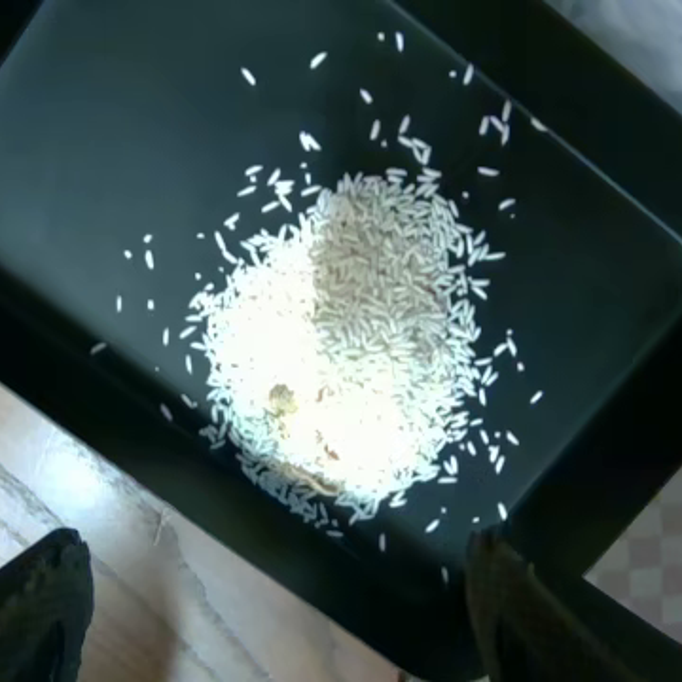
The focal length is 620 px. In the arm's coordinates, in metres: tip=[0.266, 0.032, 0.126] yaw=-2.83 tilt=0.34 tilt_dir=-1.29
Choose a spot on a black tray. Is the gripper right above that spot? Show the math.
Black tray: at (658, 281)
Where the gripper would land: (267, 391)
Offset right in the image ≈ 0.142 m
Offset up in the image ≈ 0.042 m
Image right, in the arm's axes = (cos(yaw), sin(yaw)) = (cos(-2.83), sin(-2.83)) = (-0.952, -0.307)
Image up, in the arm's axes = (-sin(yaw), cos(yaw)) = (0.307, -0.952)
Move = offset right × image right + offset up × image up = 0.142 × (-0.952, -0.307) + 0.042 × (0.307, -0.952) = (-0.122, -0.084) m
Goal = tip + move = (0.266, 0.032) + (-0.122, -0.084) = (0.144, -0.052) m
Length of the move = √((-0.122)² + (-0.084)²) = 0.148 m
Lined up (within 0.02 m)? 0.148 ≥ 0.02, so no
